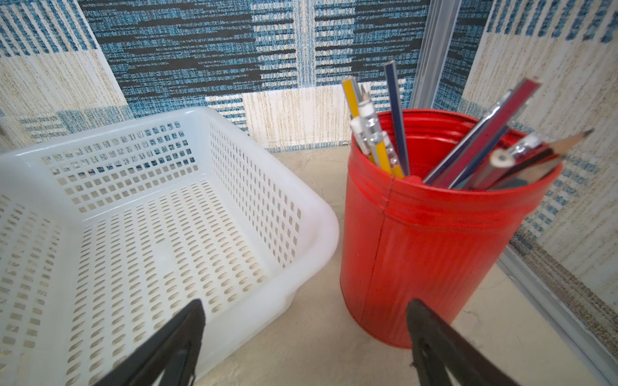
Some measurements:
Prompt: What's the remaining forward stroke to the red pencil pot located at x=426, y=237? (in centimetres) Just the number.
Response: 3.1

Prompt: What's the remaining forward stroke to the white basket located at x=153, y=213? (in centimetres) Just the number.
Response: 22.0

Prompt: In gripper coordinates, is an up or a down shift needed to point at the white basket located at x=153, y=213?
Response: down

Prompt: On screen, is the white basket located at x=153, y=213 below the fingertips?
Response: no

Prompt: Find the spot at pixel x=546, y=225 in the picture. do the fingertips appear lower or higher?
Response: lower

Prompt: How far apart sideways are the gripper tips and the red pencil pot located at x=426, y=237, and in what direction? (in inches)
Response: right 2.5

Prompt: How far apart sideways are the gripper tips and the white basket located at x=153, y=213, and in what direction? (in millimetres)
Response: left 237

